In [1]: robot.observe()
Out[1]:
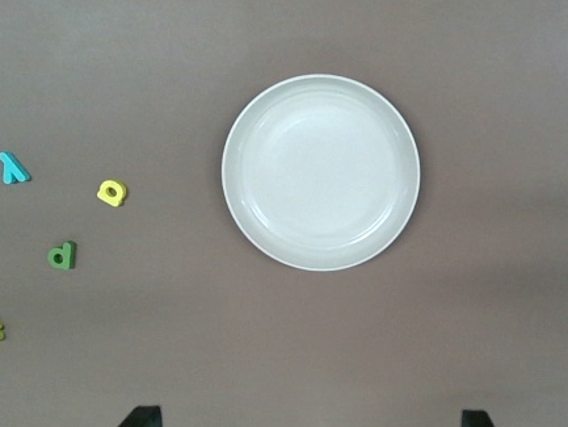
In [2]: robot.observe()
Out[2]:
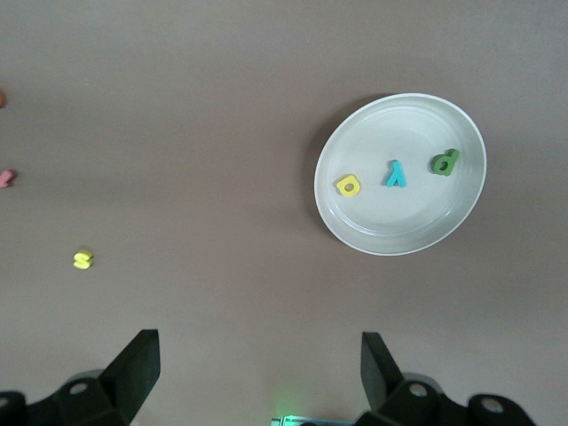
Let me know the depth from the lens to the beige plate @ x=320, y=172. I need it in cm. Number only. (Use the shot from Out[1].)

52.8

